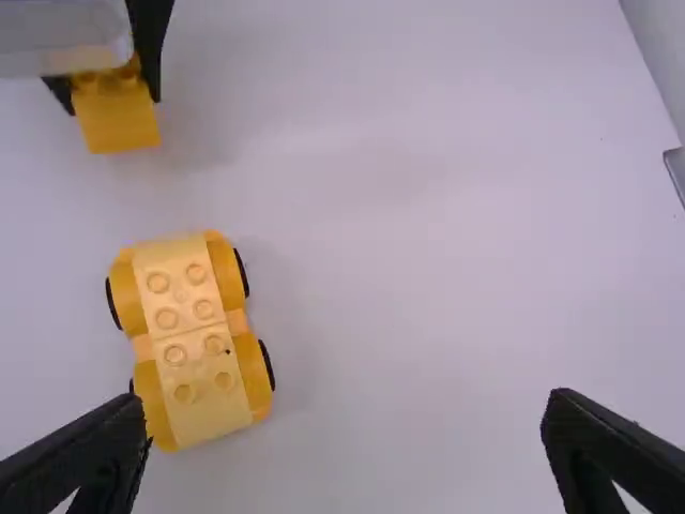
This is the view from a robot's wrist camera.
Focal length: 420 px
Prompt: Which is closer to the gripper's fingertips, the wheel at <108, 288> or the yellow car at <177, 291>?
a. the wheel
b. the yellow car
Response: b

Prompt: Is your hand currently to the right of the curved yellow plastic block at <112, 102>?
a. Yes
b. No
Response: a

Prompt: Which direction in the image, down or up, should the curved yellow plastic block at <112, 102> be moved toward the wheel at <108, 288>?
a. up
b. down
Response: b

